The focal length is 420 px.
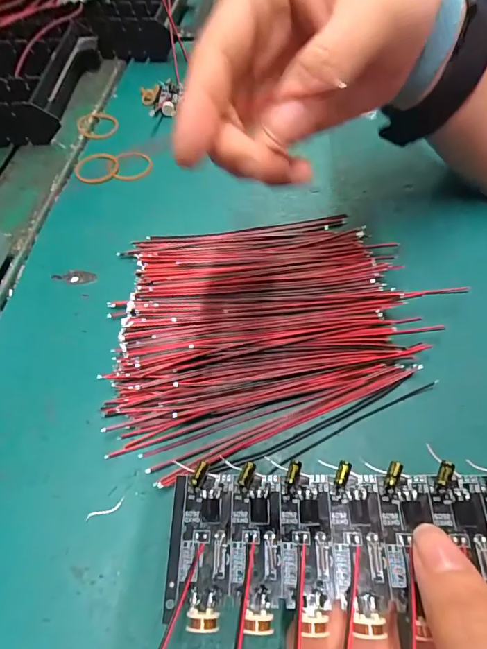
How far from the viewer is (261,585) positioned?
12.4 centimetres

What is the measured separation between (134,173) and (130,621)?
272mm

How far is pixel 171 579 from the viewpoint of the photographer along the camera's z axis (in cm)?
12.8

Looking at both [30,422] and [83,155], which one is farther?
[83,155]

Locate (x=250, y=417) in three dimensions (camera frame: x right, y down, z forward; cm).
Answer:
(0.3, 4.5, 20.4)

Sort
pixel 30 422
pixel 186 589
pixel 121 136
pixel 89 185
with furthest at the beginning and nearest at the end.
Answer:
pixel 121 136 → pixel 89 185 → pixel 30 422 → pixel 186 589

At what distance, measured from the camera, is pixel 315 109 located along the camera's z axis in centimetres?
13.9

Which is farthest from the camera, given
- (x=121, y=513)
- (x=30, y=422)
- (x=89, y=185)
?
(x=89, y=185)

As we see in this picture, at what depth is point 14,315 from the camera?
244mm

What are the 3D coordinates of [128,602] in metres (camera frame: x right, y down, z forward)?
(-0.045, 0.109, 0.163)

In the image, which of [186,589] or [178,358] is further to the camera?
[178,358]

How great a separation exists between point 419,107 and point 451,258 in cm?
8.6

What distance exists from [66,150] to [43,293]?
13.5 cm

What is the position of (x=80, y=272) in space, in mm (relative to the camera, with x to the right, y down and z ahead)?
(-101, -32, 257)

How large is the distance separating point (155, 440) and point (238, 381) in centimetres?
4.9

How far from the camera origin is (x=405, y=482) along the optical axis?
135 millimetres

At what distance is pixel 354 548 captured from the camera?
0.418ft

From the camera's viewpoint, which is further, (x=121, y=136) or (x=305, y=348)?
(x=121, y=136)

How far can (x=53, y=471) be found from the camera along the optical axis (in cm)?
19.2

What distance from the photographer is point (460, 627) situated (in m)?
0.10

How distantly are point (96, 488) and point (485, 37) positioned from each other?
0.912 ft

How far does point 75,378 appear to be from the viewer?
0.22 metres

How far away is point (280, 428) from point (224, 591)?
0.09 meters
